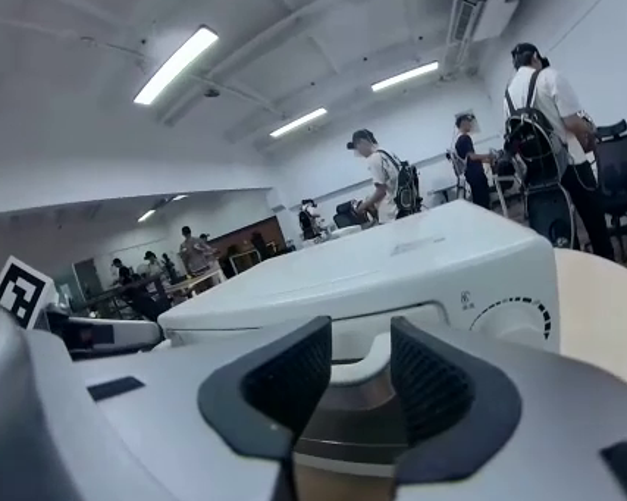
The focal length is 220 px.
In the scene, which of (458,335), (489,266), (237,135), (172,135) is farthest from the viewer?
(237,135)

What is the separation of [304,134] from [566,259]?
5394 mm

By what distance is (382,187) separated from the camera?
6.385 ft

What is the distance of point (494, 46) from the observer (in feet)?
6.338

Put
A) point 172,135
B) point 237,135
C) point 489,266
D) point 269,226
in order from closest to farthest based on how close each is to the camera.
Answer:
1. point 489,266
2. point 172,135
3. point 237,135
4. point 269,226

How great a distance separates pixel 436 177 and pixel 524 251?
4.673 metres

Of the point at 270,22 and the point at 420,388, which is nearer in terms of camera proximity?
the point at 420,388

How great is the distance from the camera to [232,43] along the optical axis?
2.152 meters

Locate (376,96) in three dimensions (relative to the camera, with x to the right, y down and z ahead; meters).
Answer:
(1.254, -3.301, 3.892)

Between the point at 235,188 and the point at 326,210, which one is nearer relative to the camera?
the point at 235,188

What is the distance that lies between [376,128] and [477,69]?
263.9 centimetres

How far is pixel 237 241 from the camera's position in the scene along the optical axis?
504.6 centimetres

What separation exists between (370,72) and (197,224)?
186.31 inches

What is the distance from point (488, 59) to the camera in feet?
7.555

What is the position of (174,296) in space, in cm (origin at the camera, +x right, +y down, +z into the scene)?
(-217.8, 75.2, 336.4)

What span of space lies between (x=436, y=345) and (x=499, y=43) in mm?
4655

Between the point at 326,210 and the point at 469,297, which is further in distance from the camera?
the point at 326,210

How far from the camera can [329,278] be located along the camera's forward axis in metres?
0.182

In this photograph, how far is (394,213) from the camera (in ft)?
6.498

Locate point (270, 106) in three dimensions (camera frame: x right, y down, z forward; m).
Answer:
(-0.908, -2.646, 3.673)

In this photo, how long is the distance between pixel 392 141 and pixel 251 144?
331.7cm

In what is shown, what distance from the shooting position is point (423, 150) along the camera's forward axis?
12.569 ft

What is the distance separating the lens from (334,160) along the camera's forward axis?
15.588 ft
